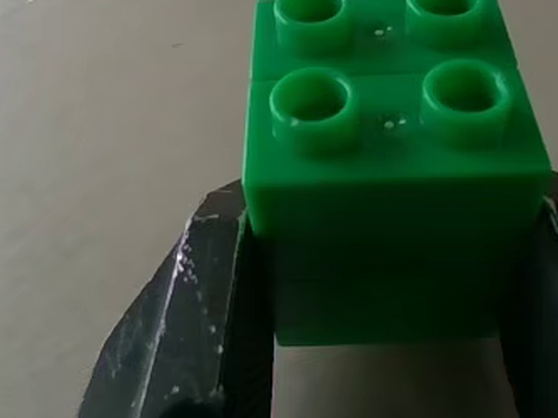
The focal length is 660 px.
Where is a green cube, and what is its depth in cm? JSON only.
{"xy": [395, 179], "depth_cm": 6.9}
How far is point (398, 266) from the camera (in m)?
0.08
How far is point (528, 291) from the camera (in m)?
0.08
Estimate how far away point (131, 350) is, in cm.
6.4
